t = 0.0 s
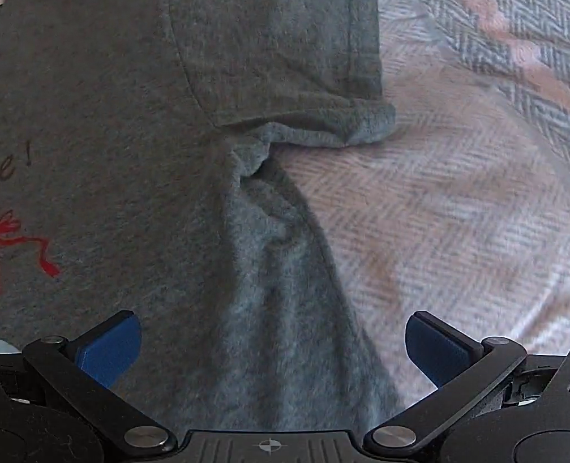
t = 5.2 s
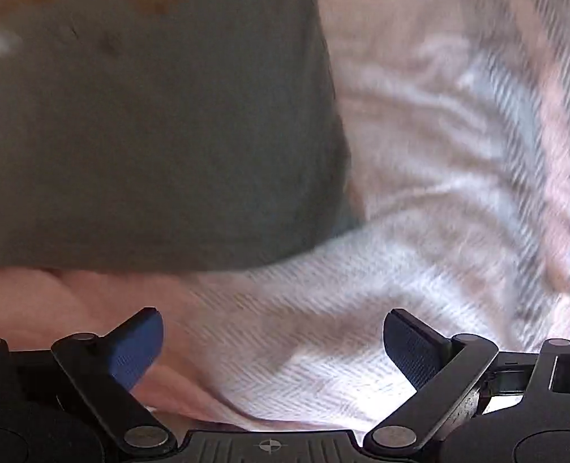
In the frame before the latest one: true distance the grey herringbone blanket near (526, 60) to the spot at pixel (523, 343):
176 millimeters
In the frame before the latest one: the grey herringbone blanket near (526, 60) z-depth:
220 millimeters
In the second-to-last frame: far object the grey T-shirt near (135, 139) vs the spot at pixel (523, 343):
the grey T-shirt near (135, 139)
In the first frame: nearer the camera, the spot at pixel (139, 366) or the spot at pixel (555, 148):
the spot at pixel (139, 366)
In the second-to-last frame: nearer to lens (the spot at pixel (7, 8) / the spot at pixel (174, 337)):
the spot at pixel (174, 337)
